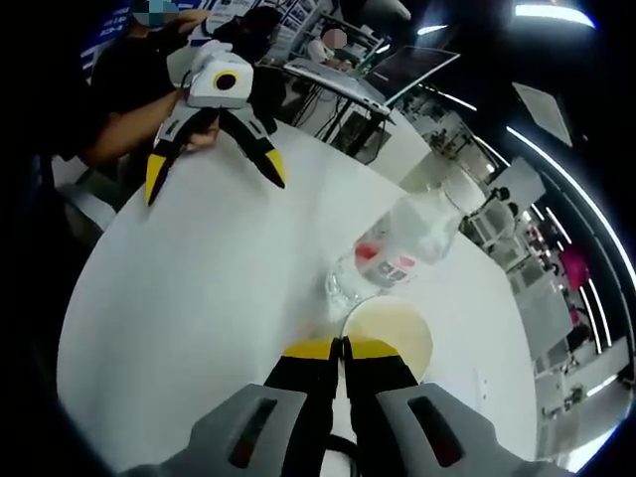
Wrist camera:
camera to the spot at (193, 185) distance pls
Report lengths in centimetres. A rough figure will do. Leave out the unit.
21
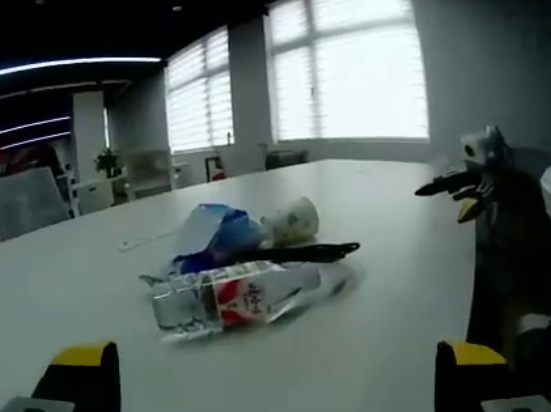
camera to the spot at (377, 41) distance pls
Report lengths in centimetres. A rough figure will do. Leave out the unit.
220
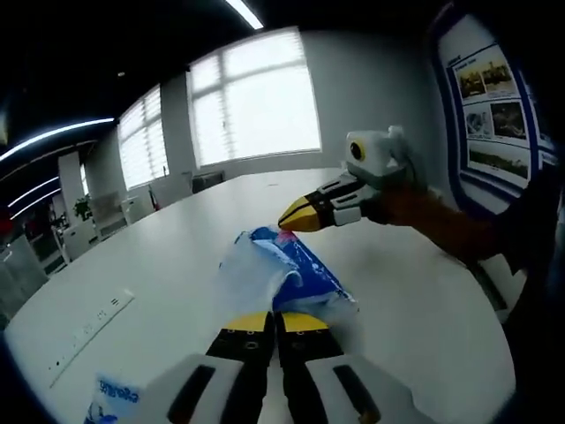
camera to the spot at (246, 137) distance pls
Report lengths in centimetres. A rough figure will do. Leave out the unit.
218
